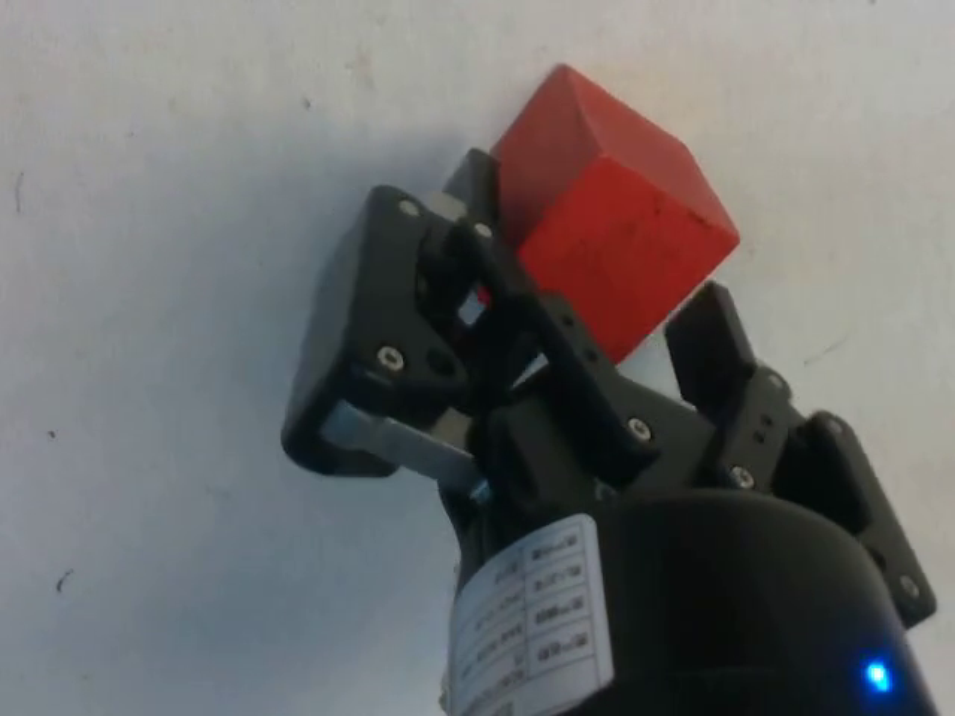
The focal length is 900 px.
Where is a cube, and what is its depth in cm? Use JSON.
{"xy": [612, 230], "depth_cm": 21.7}
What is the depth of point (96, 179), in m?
0.25
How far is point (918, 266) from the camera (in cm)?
30.8
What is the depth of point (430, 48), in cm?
23.5
